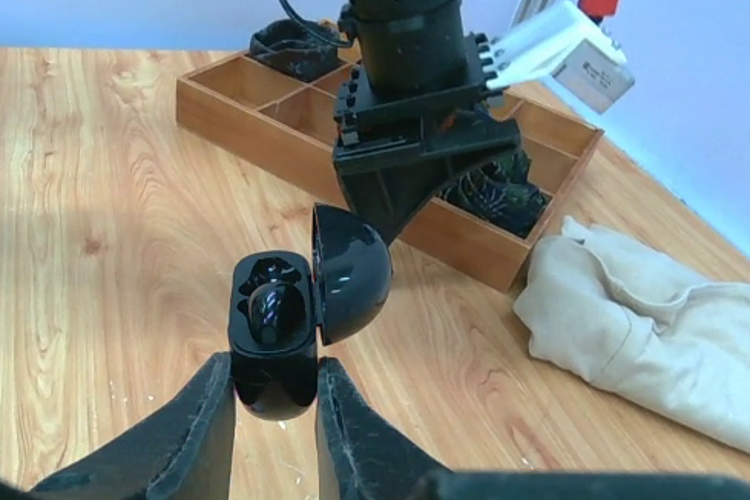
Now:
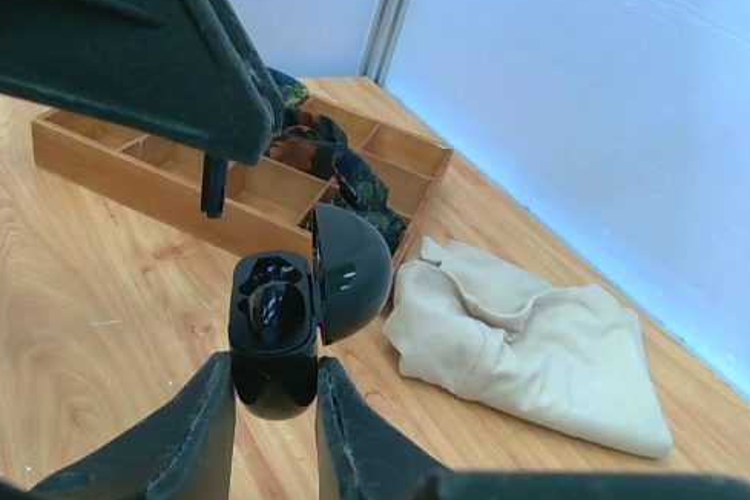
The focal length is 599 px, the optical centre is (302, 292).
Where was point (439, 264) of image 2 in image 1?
[582, 242]
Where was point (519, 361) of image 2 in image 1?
[667, 353]
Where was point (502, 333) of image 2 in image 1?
[650, 322]
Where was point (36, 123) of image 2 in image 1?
[180, 82]
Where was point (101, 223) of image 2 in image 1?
[234, 180]
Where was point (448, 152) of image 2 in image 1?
[597, 133]
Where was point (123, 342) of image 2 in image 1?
hidden
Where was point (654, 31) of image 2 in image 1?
out of view
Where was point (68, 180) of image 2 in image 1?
[205, 139]
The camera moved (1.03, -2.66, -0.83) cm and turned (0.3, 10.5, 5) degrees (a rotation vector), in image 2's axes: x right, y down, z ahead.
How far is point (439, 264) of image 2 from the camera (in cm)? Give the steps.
In image 1: (582, 242)
Lens distortion: small
With the camera's turn undone = (582, 242) rotated by (-0.3, -10.5, -5) degrees = (453, 230)
Parallax in y = 230 - 264 = -34 px
Pixels from centre = 230 - 292 = -62 px
Depth = (focal length * move down - pixels from centre * move ahead) / parallax = (599 * (-2.66) - (-62) * (-0.83)) / (-34) = (-1593.34 - 51.46) / (-34) = -1644.8 / (-34) = 48.4 cm
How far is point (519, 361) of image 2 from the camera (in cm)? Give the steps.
In image 1: (667, 353)
Lens distortion: small
With the camera's turn undone = (667, 353) rotated by (-0.3, -10.5, -5) degrees = (534, 326)
Parallax in y = 326 - 361 = -35 px
Pixels from centre = 326 - 292 = 34 px
Depth = (focal length * move down - pixels from centre * move ahead) / parallax = (599 * (-2.66) - 34 * (-0.83)) / (-35) = (-1593.34 - (-28.22)) / (-35) = -1565.12 / (-35) = 44.7 cm
